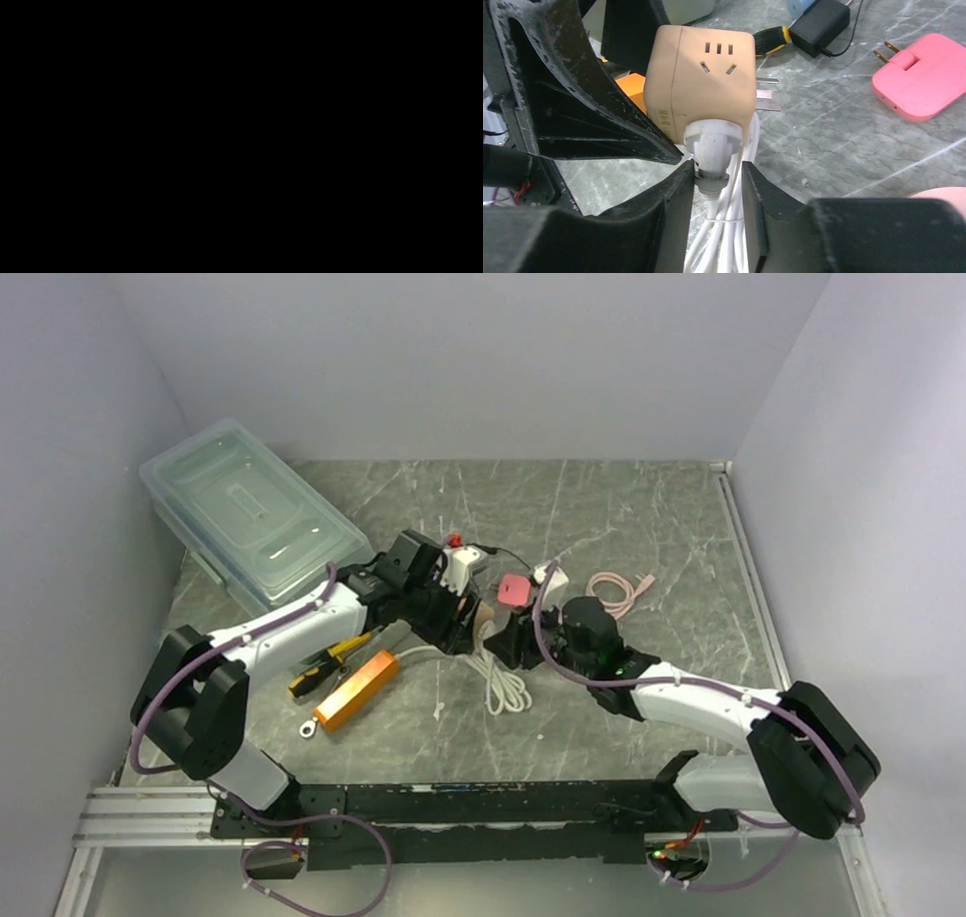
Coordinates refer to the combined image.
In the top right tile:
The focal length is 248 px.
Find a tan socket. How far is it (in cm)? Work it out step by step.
Location: (702, 79)
Edges: (646, 82), (755, 88)
Size in the image = √((755 − 646)² + (88 − 82)²) = 109 px
Physical size ≈ 5.5 cm
Depth = focal length × physical size ÷ size in the image = 248 × 5.5 ÷ 109 = 12.5 cm
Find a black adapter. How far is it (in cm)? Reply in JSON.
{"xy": [821, 23], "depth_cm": 23.6}
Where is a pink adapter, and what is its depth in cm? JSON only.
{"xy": [921, 76], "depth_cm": 19.7}
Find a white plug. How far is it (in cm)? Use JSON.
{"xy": [713, 145], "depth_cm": 12.5}
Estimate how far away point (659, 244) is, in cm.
7.2
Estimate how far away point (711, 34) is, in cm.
13.7
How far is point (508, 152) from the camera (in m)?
0.376
